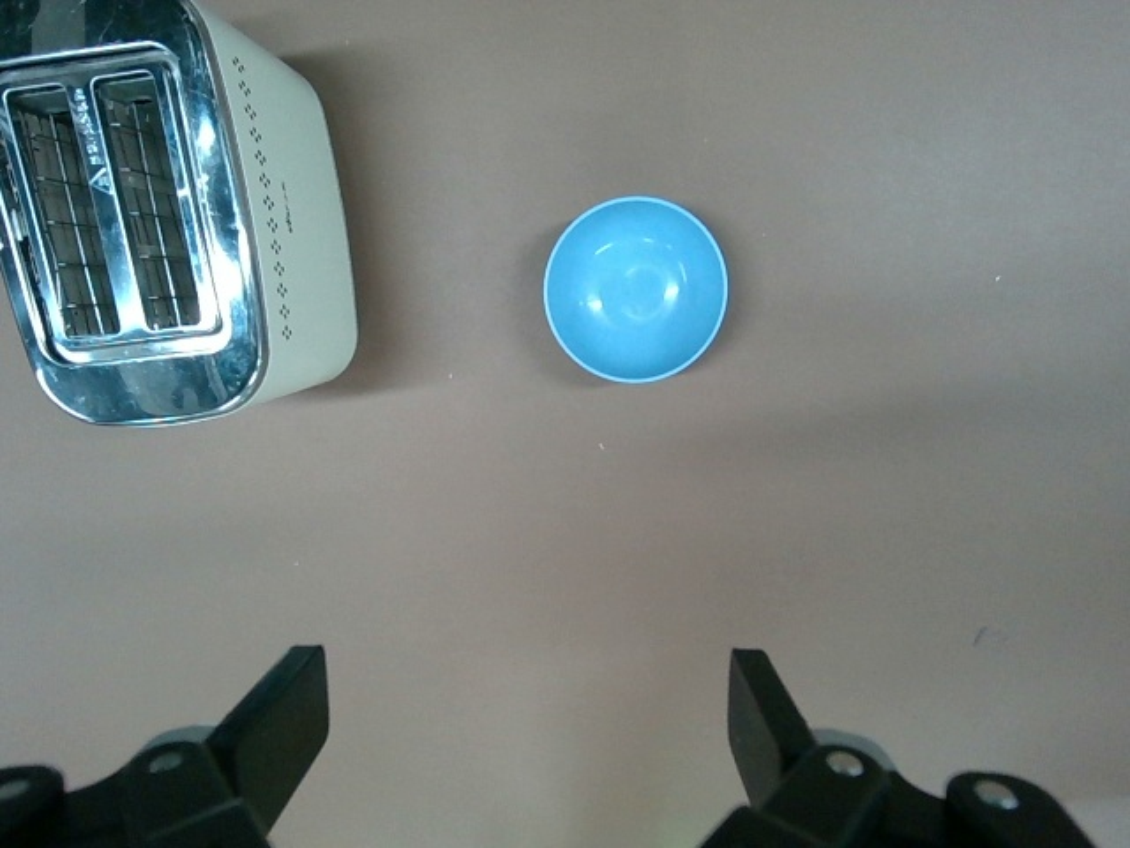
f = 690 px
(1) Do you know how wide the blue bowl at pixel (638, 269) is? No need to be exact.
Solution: Around 14 cm across.
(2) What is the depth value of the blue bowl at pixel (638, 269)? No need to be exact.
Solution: 54 cm from the camera.
